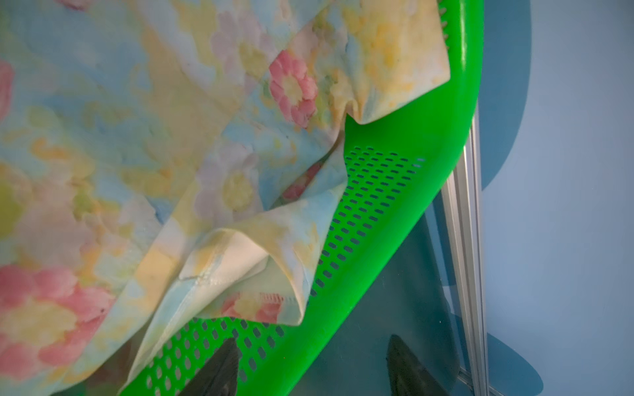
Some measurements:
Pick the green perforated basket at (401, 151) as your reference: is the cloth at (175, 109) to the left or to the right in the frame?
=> Left.
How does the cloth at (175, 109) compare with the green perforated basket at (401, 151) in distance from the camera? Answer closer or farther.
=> Closer.
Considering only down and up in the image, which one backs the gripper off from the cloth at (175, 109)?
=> Down.
